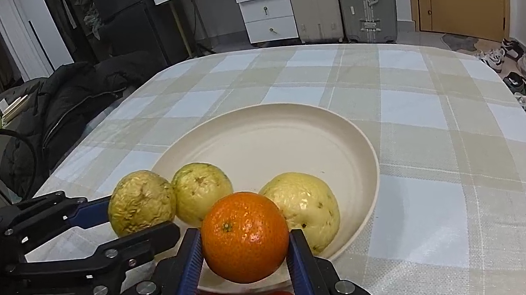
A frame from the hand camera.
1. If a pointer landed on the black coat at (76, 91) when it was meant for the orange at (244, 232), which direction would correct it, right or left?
right
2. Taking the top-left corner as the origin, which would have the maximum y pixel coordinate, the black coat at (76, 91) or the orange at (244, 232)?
the orange
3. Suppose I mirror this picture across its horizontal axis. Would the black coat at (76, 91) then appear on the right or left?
left
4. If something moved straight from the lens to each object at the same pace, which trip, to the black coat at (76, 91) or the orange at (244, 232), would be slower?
the black coat
